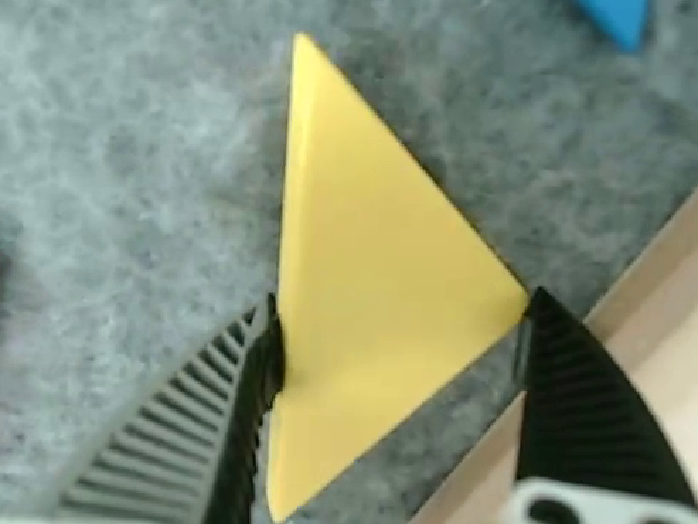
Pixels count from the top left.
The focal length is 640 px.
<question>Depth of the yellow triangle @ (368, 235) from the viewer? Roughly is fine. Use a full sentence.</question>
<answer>The yellow triangle @ (368, 235) has a depth from the camera of 0.11 metres.</answer>
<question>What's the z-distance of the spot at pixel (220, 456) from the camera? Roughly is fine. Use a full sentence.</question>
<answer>Along the camera's viewing axis, the spot at pixel (220, 456) is 0.09 metres out.</answer>
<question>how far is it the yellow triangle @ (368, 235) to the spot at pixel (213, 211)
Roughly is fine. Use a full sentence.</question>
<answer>Measured point to point, the yellow triangle @ (368, 235) and the spot at pixel (213, 211) are 0.03 metres apart.</answer>
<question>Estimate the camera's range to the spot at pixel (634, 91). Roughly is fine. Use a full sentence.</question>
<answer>In this image, the depth of the spot at pixel (634, 91) is roughly 0.10 metres.</answer>
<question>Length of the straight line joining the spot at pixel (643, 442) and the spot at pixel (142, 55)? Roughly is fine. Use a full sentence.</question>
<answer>The distance from the spot at pixel (643, 442) to the spot at pixel (142, 55) is 0.09 metres.</answer>
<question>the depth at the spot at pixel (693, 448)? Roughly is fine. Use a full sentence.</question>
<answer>The spot at pixel (693, 448) has a depth from the camera of 0.14 metres.</answer>
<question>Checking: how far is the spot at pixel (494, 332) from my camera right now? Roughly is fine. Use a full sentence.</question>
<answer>Seen from the camera, the spot at pixel (494, 332) lies at a depth of 0.12 metres.</answer>
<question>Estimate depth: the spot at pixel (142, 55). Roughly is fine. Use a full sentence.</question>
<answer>The camera is separated from the spot at pixel (142, 55) by 0.09 metres.</answer>
